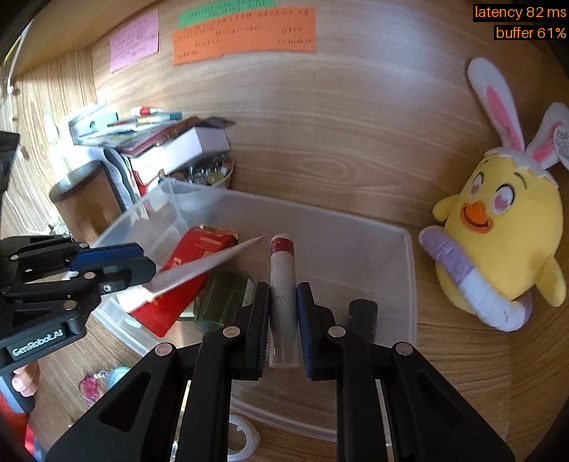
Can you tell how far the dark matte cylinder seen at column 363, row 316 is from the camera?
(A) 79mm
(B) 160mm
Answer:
B
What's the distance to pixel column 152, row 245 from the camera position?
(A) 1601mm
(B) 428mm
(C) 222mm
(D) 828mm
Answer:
C
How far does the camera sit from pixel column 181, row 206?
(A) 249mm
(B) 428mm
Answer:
A
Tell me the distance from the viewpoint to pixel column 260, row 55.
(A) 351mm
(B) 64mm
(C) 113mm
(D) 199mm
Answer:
D
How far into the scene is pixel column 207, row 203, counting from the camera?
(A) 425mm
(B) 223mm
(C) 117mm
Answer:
B
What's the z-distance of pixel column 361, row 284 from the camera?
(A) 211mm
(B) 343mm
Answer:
A
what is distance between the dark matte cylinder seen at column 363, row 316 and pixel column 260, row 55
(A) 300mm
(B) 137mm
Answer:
A
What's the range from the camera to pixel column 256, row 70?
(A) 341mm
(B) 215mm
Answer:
B
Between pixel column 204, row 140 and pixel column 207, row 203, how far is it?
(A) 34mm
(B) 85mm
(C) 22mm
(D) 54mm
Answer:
B
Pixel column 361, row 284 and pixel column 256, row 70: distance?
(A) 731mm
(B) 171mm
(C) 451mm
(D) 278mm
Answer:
D
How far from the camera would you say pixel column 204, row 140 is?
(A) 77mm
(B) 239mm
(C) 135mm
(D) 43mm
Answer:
B
